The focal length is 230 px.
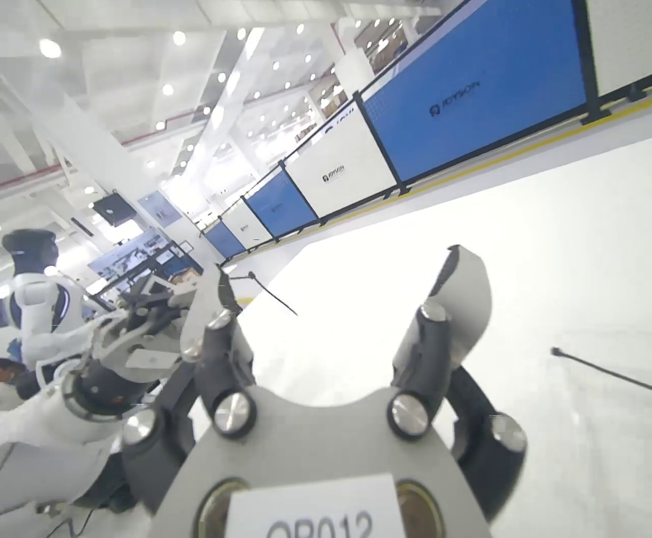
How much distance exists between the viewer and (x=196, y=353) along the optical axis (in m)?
0.08

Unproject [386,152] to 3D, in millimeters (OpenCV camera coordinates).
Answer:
(453, -982, 2220)

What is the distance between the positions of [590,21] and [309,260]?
6.228 ft

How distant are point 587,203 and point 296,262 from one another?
648 mm

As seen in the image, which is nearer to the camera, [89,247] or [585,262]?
[585,262]

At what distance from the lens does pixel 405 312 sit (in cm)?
32.5

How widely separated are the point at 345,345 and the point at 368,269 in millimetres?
174

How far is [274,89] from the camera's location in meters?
5.05

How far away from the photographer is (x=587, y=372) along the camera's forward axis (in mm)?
167

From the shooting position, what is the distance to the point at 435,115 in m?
1.84

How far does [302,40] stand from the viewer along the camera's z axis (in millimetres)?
4607

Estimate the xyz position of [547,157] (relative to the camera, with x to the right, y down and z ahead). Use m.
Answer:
(1.365, -0.623, 1.488)

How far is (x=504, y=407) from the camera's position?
179 mm

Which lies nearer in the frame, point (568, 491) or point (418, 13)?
point (568, 491)

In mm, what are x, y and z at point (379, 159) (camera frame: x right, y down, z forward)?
(398, -947, 2309)

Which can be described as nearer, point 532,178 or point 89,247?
point 532,178

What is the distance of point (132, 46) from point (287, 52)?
8.744ft

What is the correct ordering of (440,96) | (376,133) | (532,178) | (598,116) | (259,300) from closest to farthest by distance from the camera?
(532,178), (259,300), (598,116), (440,96), (376,133)

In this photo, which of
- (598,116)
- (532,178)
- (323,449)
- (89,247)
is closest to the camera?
(323,449)

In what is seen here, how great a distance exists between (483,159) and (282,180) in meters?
2.21

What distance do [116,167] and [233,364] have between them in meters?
4.35

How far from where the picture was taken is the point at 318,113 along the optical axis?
5253 millimetres

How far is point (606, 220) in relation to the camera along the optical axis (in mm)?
255
